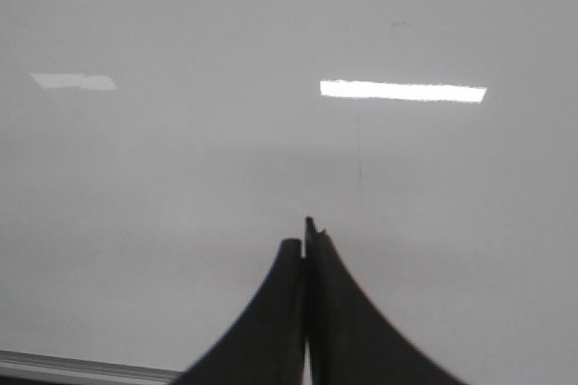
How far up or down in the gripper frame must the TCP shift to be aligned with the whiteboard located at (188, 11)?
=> up 42 mm
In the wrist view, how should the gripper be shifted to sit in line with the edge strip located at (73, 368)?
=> left 168 mm; down 202 mm
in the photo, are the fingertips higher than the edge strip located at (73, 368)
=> yes
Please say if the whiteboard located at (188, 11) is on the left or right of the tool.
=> left
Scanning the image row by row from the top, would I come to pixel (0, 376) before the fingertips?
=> no
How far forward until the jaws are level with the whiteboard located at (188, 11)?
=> 232 mm
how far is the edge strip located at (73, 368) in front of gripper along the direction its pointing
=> 167 mm
